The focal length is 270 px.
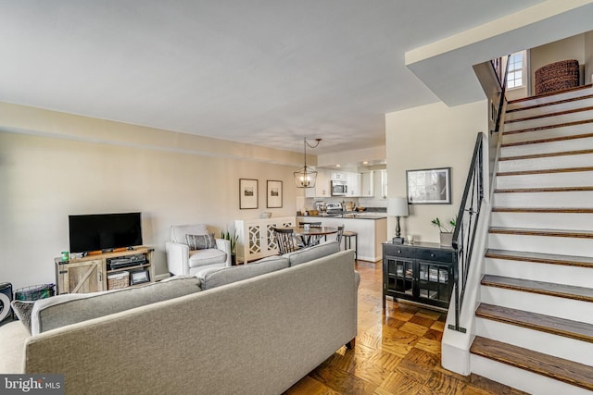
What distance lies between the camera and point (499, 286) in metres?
2.17

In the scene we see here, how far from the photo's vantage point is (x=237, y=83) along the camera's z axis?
8.78 feet

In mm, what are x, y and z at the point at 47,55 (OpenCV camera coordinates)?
(-1944, -1108, 2092)

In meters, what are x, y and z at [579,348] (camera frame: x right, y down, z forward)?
(1.83, 0.98, 1.73)

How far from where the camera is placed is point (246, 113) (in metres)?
3.56

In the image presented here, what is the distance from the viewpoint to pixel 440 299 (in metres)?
2.84

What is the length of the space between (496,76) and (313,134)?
2619 mm

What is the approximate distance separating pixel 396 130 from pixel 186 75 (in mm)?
2622

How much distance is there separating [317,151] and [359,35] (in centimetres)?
443

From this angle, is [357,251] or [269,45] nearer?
[269,45]

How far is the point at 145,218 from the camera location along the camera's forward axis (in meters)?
4.37

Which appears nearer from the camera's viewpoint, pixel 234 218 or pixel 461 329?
pixel 461 329

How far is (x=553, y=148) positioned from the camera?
2.95 metres

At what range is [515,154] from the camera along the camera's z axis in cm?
322

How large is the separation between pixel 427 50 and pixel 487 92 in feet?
4.37

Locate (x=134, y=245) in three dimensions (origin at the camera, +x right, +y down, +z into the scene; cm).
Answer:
(-246, 73, 407)

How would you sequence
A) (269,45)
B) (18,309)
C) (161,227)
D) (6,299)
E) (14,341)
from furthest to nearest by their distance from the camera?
(161,227) > (6,299) > (269,45) > (14,341) > (18,309)

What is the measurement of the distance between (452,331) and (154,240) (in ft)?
14.2

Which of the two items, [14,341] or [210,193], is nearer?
[14,341]

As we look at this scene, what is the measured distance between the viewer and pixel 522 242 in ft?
8.07

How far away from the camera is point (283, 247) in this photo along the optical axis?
4.53 m

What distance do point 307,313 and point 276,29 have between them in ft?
6.41

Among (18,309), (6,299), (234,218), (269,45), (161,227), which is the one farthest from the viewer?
(234,218)
